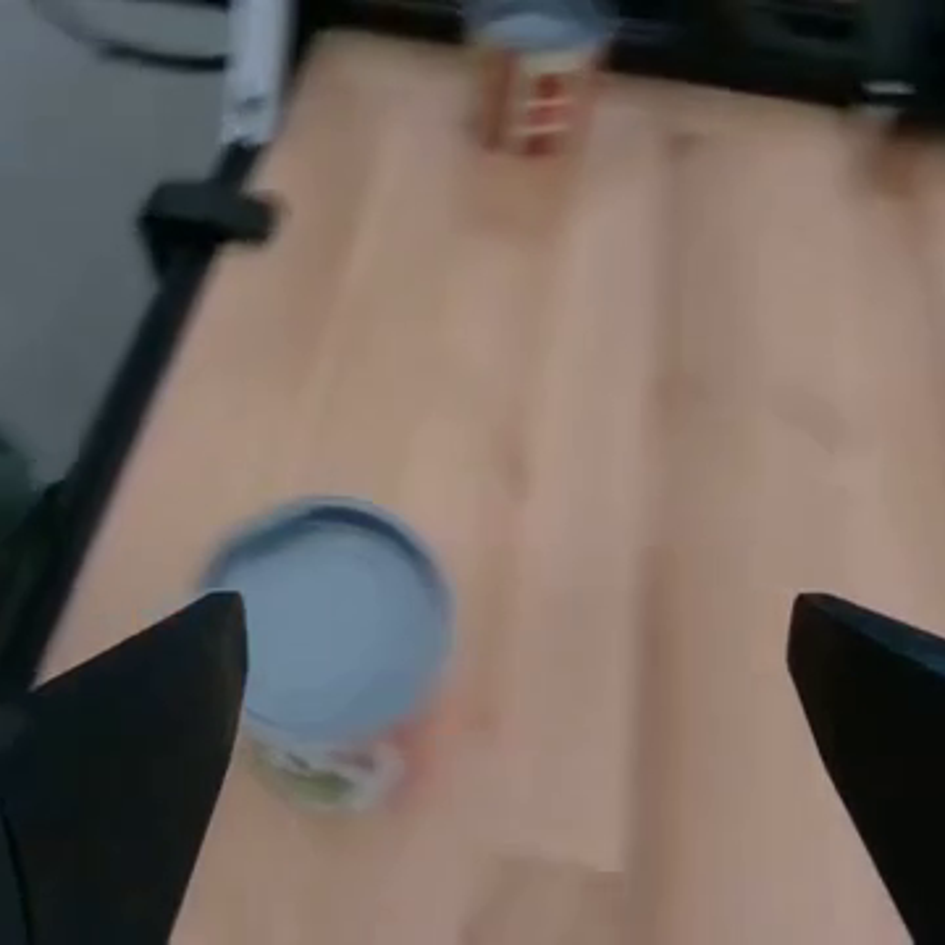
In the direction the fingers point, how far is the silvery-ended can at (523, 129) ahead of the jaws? Roughly 35.6 cm
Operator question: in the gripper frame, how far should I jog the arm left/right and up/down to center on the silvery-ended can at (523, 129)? 2.5 cm to the right, 6.9 cm up
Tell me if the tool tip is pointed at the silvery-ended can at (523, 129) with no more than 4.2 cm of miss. No
